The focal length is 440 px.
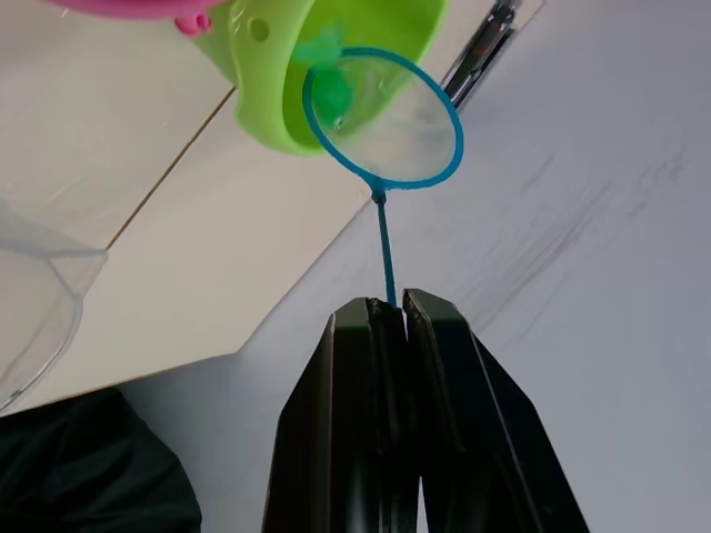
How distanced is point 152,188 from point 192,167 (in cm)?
3.2

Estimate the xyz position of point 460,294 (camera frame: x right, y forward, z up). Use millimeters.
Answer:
(148, 614, -44)

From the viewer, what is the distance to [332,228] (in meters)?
0.625

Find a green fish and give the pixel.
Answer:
(328, 94)

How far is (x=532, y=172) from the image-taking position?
59.1 centimetres

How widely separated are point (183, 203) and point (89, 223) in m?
0.073

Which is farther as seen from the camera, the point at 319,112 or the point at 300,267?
the point at 300,267

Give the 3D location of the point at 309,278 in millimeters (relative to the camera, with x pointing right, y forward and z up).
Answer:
(-71, 670, -23)

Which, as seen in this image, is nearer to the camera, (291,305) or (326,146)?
(326,146)

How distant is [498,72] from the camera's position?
1.986 feet

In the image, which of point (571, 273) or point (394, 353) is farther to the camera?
point (571, 273)

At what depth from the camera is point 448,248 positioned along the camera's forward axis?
619 millimetres

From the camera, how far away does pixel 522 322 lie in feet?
1.930

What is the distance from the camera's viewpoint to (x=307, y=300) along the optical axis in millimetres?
681

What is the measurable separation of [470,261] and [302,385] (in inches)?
22.43

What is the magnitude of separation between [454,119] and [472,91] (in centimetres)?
45.2

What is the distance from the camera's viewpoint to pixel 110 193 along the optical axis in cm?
27.5

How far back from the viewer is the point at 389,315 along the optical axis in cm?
8.1
